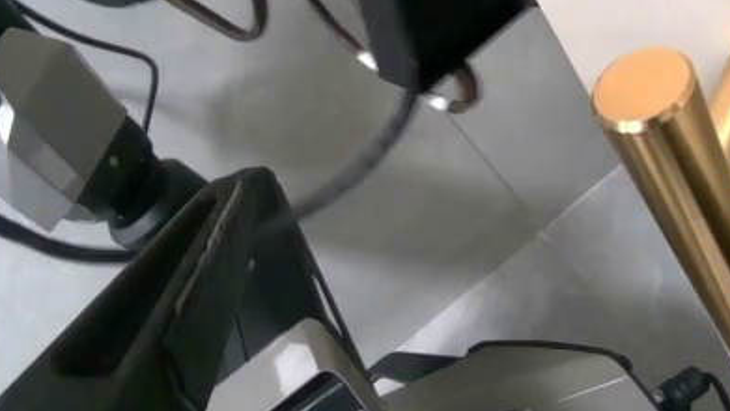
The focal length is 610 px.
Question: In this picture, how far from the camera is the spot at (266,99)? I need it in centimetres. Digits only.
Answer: 63.4

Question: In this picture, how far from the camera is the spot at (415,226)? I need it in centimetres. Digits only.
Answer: 78.9

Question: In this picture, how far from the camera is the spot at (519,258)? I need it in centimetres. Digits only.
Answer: 86.4

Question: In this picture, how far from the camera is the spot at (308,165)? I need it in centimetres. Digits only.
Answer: 69.2

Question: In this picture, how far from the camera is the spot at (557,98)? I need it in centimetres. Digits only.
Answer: 69.8

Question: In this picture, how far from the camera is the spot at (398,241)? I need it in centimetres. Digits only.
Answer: 80.1

